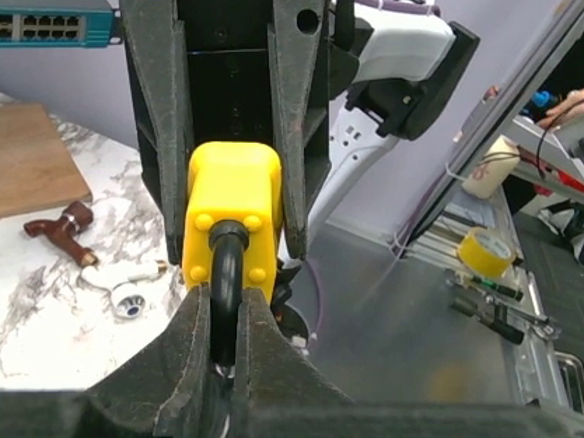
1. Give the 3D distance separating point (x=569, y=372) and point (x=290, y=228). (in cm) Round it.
120 cm
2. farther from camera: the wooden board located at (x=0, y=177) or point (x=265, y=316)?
The wooden board located at (x=0, y=177)
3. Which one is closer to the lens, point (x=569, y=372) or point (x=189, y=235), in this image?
Point (x=189, y=235)
